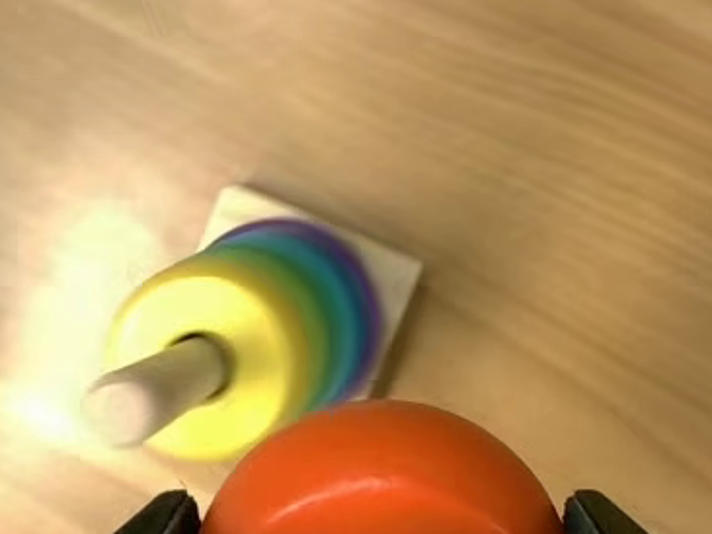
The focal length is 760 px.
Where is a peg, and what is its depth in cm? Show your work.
Location: (160, 390)
Endpoints: (141, 359), (178, 418)
Span in the image = √((178 - 141)² + (418 - 359)²) = 70 px
Actual span ≈ 1.3 cm
Depth = focal length · actual span / span in the image = 760 · 1.3 / 70 = 14.1 cm
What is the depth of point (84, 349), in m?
0.319
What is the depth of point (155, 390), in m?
0.136
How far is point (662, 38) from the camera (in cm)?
30.9
